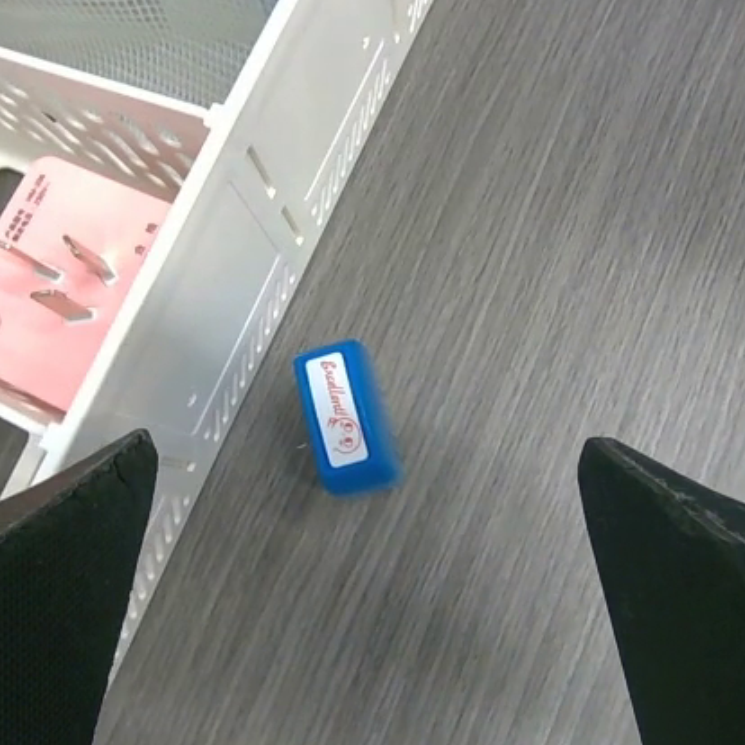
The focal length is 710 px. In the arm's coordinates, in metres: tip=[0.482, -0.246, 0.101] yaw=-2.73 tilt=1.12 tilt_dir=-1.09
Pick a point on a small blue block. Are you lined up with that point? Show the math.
Small blue block: pixel (355, 448)
Where the gripper would land if it went straight down: (396, 469)
Offset right in the image: about -0.010 m
Offset up in the image: about 0.004 m
Image right, in the arm's axes = (cos(yaw), sin(yaw)) = (cos(-2.73), sin(-2.73)) = (-0.916, -0.400)
Image up, in the arm's axes = (-sin(yaw), cos(yaw)) = (0.400, -0.916)
Move = offset right * image right + offset up * image up = -0.010 * (-0.916, -0.400) + 0.004 * (0.400, -0.916) = (0.011, 0.000) m
Goal = tip + move = (0.482, -0.246) + (0.011, 0.000) = (0.493, -0.246) m
Distance to move = sqrt(0.011^2 + 0.000^2) = 0.011 m
Lined up (within 0.02 m)? 0.011 < 0.02, so yes
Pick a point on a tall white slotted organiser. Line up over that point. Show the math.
Tall white slotted organiser: pixel (251, 170)
Where the gripper would land if it went straight down: (396, 469)
Offset right in the image: about -0.034 m
Offset up in the image: about 0.074 m
Image right, in the arm's axes = (cos(yaw), sin(yaw)) = (cos(-2.73), sin(-2.73)) = (-0.916, -0.400)
Image up, in the arm's axes = (-sin(yaw), cos(yaw)) = (0.400, -0.916)
Move = offset right * image right + offset up * image up = -0.034 * (-0.916, -0.400) + 0.074 * (0.400, -0.916) = (0.061, -0.054) m
Goal = tip + move = (0.482, -0.246) + (0.061, -0.054) = (0.543, -0.300) m
Distance to move = sqrt(0.061^2 + (-0.054)^2) = 0.081 m
Lined up already (within 0.02 m)? 0.081 >= 0.02, so no
